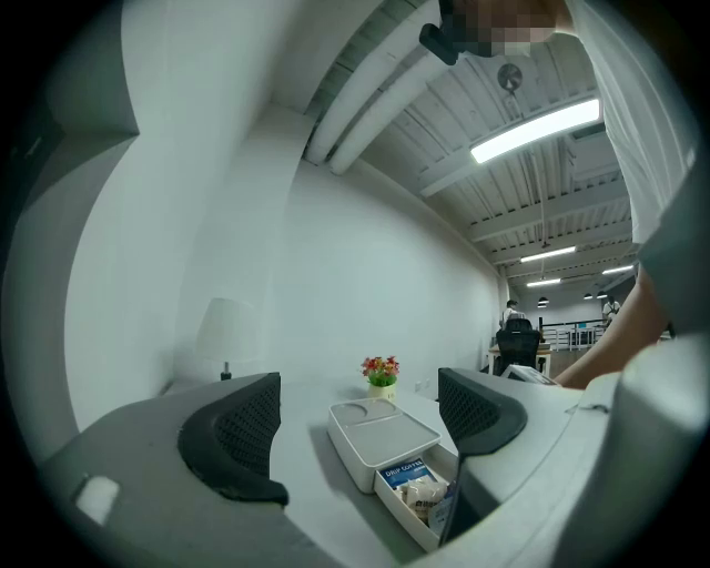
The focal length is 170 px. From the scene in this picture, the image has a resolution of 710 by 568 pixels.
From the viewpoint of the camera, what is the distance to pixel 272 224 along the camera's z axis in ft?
2.685

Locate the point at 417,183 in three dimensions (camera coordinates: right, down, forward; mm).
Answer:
(769, -1309, 1903)

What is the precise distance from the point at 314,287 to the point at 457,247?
2451 millimetres

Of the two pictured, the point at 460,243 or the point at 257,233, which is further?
the point at 460,243

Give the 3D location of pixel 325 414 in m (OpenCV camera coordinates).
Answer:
(-0.113, 0.453, 0.494)

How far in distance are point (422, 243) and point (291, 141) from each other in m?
1.659

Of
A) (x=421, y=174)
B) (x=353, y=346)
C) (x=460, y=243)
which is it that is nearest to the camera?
(x=353, y=346)

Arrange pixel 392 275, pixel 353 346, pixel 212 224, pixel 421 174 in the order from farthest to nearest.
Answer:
1. pixel 421 174
2. pixel 392 275
3. pixel 353 346
4. pixel 212 224

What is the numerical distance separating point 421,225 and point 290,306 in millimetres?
1760

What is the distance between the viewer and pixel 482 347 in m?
2.790

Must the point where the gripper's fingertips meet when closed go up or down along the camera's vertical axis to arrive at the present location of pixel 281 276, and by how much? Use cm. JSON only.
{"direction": "up", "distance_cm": 10.5}

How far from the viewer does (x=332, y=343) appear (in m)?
1.144

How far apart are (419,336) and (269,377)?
1.825m

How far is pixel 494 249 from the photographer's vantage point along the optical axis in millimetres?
3503

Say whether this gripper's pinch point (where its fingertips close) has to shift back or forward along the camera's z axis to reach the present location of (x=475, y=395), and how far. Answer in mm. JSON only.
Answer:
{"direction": "back", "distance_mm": 57}

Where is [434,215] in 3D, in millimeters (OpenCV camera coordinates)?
(1072, -974, 2140)

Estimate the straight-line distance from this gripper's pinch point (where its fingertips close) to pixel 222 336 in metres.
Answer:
0.457

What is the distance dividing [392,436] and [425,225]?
2183mm

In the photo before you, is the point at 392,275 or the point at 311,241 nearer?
the point at 311,241

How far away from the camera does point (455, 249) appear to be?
2434 millimetres

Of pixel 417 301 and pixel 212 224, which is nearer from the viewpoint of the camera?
pixel 212 224

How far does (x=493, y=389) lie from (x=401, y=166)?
2.310 m

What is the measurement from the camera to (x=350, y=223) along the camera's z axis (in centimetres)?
135.9

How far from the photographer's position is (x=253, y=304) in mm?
721

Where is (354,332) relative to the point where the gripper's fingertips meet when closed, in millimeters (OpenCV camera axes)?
(-35, 310, 1144)

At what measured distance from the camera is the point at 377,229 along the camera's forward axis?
152.5 cm

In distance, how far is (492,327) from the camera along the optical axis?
3.273m
